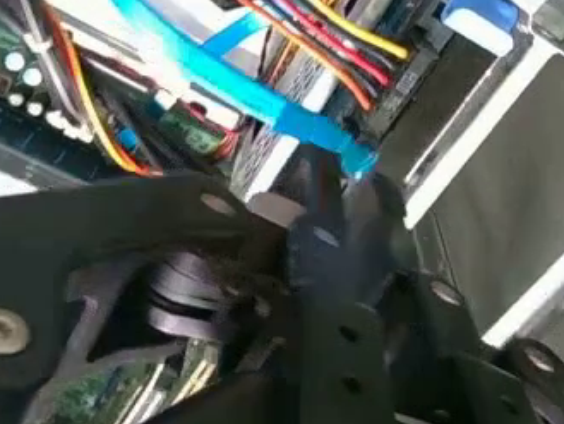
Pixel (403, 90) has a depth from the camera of 6 in.
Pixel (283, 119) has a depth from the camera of 7 in.
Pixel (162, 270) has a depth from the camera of 4 in.
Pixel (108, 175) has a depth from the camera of 13 in.
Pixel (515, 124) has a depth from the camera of 11 in.
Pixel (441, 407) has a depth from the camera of 4 in.
